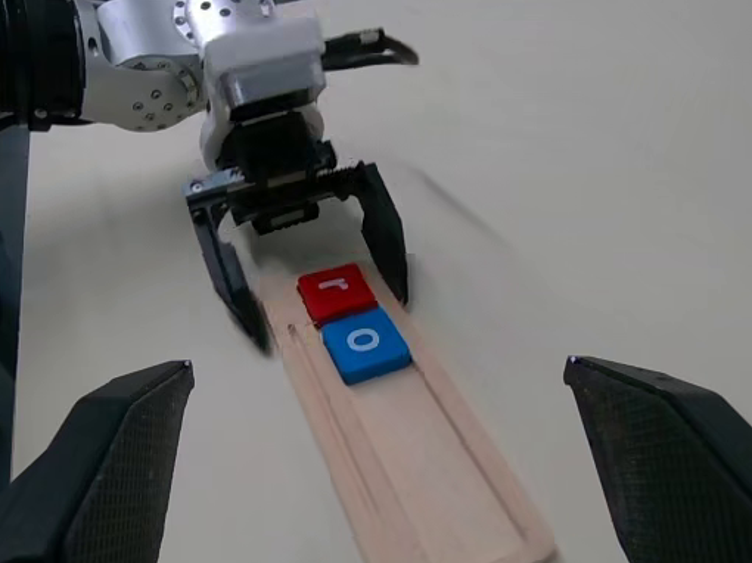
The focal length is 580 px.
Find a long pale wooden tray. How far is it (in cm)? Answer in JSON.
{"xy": [446, 523], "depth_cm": 20.7}
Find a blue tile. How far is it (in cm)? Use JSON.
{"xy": [364, 342], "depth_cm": 25.7}
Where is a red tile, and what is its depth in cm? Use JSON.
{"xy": [335, 294], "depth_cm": 28.0}
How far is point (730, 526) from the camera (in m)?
0.06
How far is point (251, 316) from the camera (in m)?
0.28
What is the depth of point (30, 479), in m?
0.06
